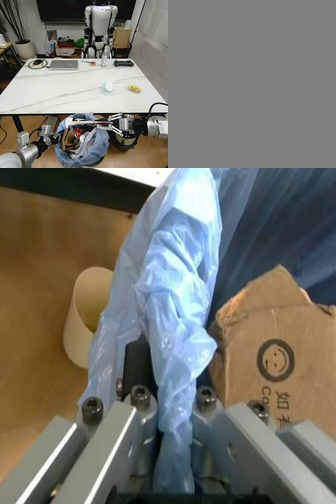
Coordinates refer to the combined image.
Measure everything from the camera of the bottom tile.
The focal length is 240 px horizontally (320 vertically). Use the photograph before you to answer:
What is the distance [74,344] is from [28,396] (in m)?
0.210

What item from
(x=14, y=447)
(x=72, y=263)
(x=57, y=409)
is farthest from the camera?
(x=72, y=263)

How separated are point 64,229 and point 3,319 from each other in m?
0.459

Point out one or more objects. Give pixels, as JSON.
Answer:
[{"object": "torn cardboard box", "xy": [288, 365]}]

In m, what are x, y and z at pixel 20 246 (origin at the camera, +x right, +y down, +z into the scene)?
(-0.629, -0.287, 0.940)

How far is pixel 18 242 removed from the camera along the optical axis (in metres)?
0.939

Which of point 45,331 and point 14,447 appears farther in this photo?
point 45,331

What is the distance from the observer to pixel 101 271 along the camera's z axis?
2.687 ft

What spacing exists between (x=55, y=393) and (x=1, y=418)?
184 mm

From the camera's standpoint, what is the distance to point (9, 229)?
3.066 ft

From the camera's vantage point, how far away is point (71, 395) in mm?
876

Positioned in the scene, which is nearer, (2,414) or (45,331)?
(2,414)

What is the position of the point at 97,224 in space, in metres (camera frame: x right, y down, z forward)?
(-0.383, -0.449, 1.244)

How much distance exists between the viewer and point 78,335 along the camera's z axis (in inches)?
30.55

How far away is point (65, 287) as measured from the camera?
1.010 meters

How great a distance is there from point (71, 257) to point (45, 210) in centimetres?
21.7

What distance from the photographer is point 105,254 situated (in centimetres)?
120.8

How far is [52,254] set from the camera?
1.020 meters
